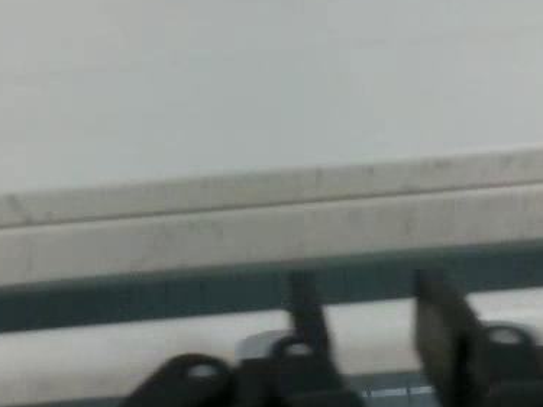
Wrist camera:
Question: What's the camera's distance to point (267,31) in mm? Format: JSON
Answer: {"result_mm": 306}

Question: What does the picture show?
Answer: It shows a blurred view of black gripper parts in front of pale horizontal strips and a white surface.

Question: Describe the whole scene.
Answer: A blurry close-up shows a plain white surface filling the top, with pale, slightly stained horizontal strips below it. Under those is a dark grey-green band and another pale strip. Black gripper fingers reach in from the bottom edge.

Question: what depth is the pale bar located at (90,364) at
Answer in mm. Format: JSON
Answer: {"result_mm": 251}

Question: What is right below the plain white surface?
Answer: A pale, slightly stained ledge-like strip is just below the white surface.

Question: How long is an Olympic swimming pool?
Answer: 50 metres

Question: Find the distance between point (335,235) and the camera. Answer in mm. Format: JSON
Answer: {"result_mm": 285}

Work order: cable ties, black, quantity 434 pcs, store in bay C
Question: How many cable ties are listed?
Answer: 434 pcs

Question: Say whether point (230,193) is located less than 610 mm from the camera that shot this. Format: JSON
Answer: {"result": true}

